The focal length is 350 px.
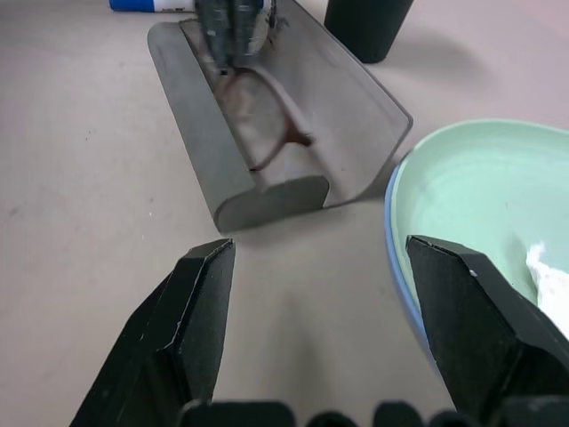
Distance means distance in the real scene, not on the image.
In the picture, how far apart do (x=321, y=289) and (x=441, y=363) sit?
0.074 m

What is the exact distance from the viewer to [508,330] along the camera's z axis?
2.40 inches

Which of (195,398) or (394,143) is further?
(394,143)

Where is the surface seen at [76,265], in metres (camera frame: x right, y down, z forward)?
(-0.083, 0.021, 0.142)

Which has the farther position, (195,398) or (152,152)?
(152,152)

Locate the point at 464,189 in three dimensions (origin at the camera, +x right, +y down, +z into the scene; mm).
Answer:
(102, -13, 192)

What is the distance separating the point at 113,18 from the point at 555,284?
326 millimetres

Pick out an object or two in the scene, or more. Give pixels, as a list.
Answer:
- glasses (262, 116)

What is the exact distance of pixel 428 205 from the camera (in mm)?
180

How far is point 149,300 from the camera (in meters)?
0.069

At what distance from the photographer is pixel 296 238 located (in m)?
0.166

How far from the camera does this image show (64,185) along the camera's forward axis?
16.5 centimetres

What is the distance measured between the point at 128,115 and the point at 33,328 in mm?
125

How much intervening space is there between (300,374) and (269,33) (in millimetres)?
197

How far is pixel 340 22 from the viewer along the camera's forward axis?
257mm

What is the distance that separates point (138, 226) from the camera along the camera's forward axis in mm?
158

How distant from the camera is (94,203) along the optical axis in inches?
6.36

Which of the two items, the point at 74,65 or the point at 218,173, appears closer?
the point at 218,173
